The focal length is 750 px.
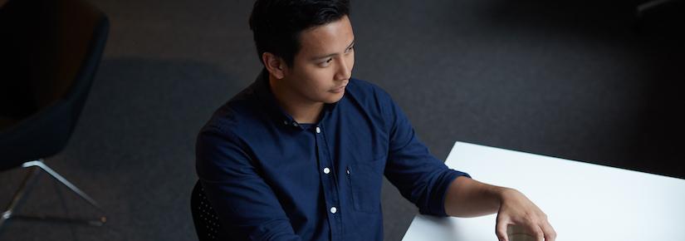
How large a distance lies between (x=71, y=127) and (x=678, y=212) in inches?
68.7

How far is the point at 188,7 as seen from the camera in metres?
4.18

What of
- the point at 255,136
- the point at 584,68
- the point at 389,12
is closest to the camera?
the point at 255,136

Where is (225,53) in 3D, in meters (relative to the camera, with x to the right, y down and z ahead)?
(-0.58, -0.33, 3.72)

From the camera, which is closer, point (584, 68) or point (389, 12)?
point (584, 68)

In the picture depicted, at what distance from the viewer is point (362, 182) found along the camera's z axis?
1574 millimetres

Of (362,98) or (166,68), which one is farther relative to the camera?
(166,68)

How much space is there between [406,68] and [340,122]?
1969mm

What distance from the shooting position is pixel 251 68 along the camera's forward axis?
3578 mm

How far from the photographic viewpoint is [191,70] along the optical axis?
3.61 meters

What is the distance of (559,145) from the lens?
2.86 meters

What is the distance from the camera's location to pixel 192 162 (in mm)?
2975

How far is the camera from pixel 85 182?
115 inches

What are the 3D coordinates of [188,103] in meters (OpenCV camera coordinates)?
(-0.69, -0.08, 3.35)

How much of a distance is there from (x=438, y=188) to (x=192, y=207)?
500mm

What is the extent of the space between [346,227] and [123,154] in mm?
1738

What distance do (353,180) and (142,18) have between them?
113 inches

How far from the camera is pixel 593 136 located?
287 cm

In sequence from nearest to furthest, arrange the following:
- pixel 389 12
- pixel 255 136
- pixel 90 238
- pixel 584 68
pixel 255 136 → pixel 90 238 → pixel 584 68 → pixel 389 12

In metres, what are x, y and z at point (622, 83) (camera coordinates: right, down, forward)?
(1.17, -0.15, 3.14)

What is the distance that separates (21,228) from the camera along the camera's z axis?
2.70 metres

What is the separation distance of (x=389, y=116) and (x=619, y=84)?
1.90m

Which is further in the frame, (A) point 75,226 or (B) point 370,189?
(A) point 75,226
